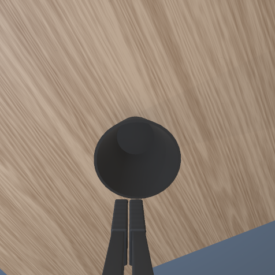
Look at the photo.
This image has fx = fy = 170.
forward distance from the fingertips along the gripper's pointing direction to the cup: 15.7 centimeters
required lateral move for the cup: Right
